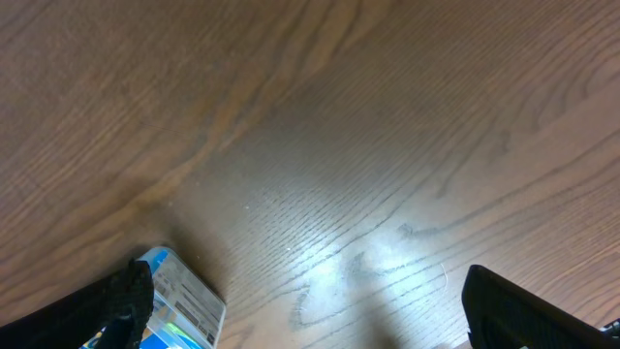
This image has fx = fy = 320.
Query: Estimate the distance between the camera and the spot at pixel (x=201, y=310).
a: 150 mm b: 322 mm c: 70 mm d: 33 mm
Result: b
Query: I need the actual distance from the spot at pixel (x=356, y=197) to the spot at pixel (x=64, y=118), not the on-screen one.
a: 300 mm b: 83 mm c: 569 mm d: 158 mm
Result: a
Query: How long would a straight line from the spot at pixel (x=201, y=310) to the spot at pixel (x=380, y=272) be?
a: 119 mm b: 197 mm
Result: b
Query: Between the spot at pixel (x=232, y=272) and the spot at pixel (x=471, y=116), how far is it?
a: 299 mm b: 466 mm
Result: a
Query: Work out which of the spot at pixel (x=64, y=118) and the spot at pixel (x=325, y=318) is closer to the camera.
a: the spot at pixel (x=64, y=118) b: the spot at pixel (x=325, y=318)
Result: a
Query: I'm trying to tell which is farther from the camera, the spot at pixel (x=471, y=116) or the spot at pixel (x=380, y=272).
a: the spot at pixel (x=380, y=272) b: the spot at pixel (x=471, y=116)
Result: a
Query: What's the distance to the spot at pixel (x=232, y=272) from the camera position?
a: 1822 mm b: 612 mm c: 354 mm d: 1056 mm
Result: c
Query: how far away is the spot at pixel (x=356, y=197) from the camera in this shot
a: 1584 mm b: 149 mm c: 720 mm d: 327 mm
Result: d
